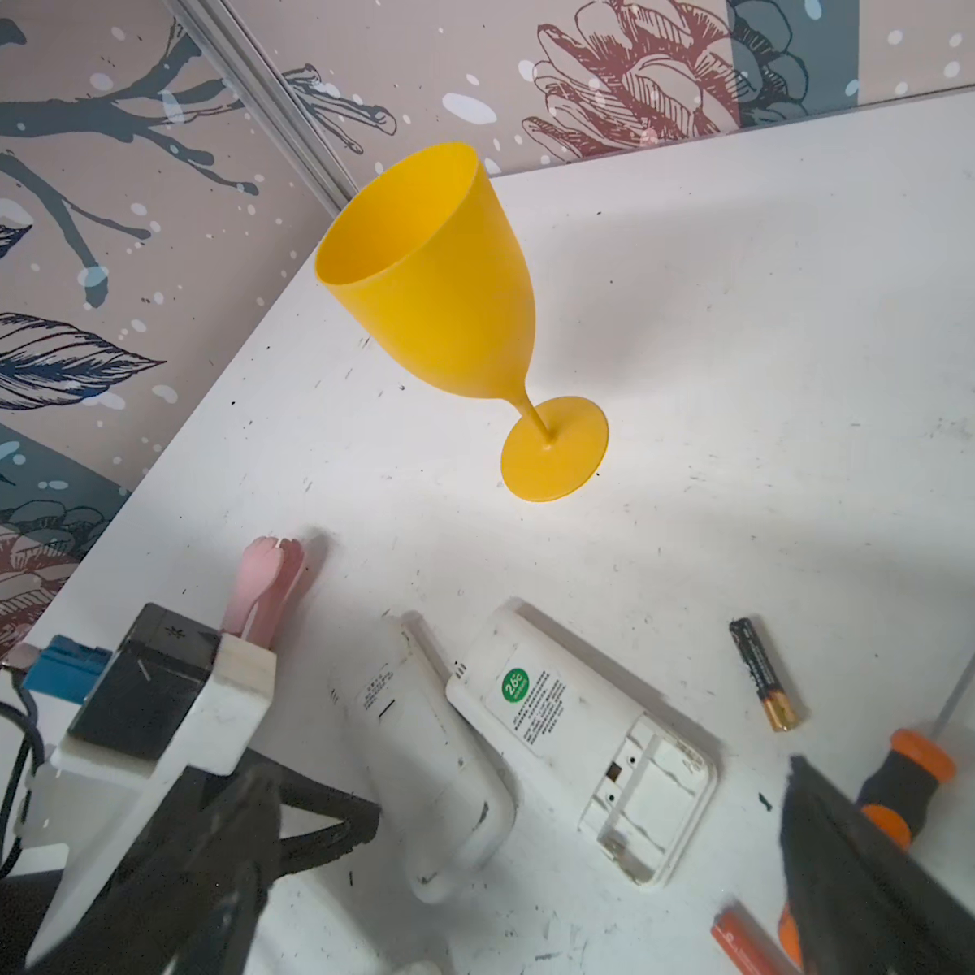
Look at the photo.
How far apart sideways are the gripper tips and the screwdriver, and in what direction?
12.2 centimetres to the right
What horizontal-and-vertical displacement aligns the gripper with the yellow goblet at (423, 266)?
3.8 centimetres to the left and 6.2 centimetres up
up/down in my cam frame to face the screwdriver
down
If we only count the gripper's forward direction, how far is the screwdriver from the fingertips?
~5.4 centimetres
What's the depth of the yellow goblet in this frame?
~20.7 centimetres
